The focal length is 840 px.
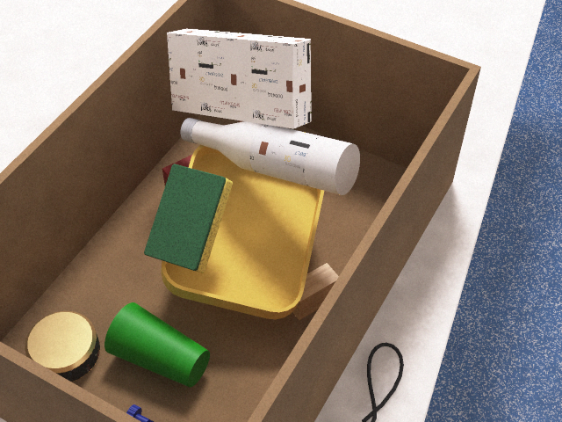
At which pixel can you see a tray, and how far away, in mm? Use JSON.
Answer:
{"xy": [253, 243], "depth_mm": 1043}

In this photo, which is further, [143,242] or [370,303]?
[143,242]

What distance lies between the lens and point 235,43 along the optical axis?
0.978 m

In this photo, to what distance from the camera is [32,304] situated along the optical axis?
1.071 metres

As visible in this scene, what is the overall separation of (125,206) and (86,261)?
103 mm

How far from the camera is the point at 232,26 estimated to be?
119.6 cm

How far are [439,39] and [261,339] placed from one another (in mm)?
643

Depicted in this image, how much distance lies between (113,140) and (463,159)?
0.508 metres

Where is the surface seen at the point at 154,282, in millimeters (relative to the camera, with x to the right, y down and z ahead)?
(-166, 94, 1094)

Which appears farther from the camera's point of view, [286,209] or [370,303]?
[286,209]

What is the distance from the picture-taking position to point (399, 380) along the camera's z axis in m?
1.006

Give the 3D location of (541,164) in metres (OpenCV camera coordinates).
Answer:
(0.700, -0.124, 2.247)

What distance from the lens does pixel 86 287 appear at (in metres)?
1.090

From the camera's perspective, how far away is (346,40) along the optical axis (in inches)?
43.40

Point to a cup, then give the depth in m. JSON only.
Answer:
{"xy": [155, 345], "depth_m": 0.968}

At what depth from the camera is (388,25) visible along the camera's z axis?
1423 millimetres

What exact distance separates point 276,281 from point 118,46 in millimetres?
576

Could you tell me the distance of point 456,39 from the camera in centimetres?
140.0
